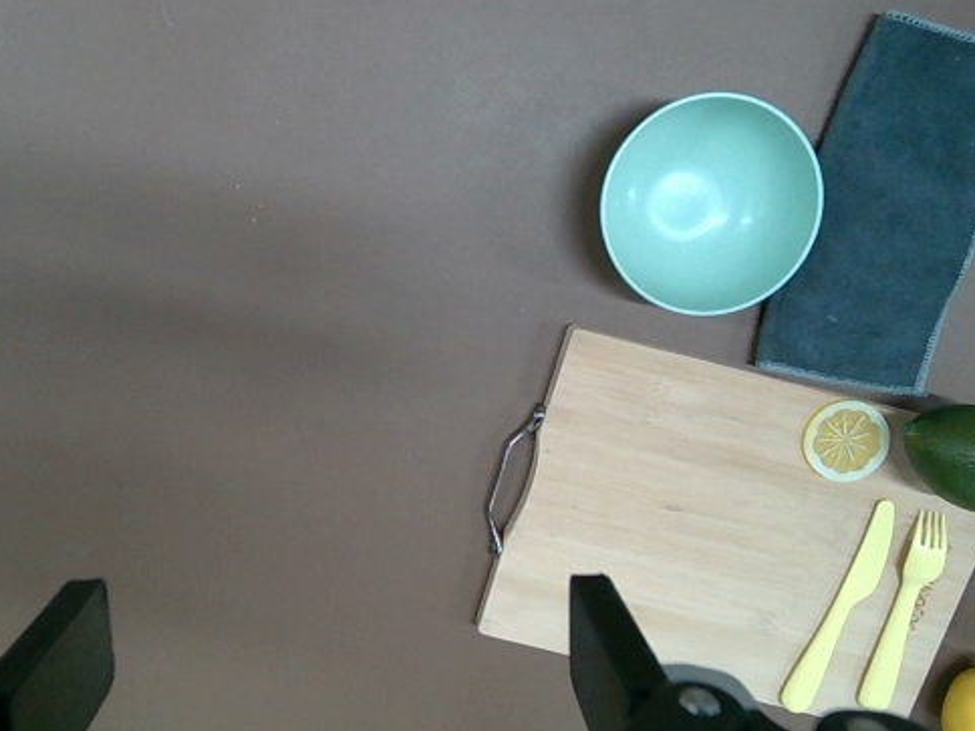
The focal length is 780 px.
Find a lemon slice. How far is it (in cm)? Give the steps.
Pixel: (847, 433)
Opposite edges: (802, 441), (889, 441)
Size in pixels = 889 - 802 = 87 px
True size ~ 5.9 cm
Distance from the camera = focal length * true size / size in pixels = 780 * 5.9 / 87 = 52.9 cm
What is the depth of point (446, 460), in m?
0.552
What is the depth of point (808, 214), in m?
0.472
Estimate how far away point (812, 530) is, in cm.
54.7
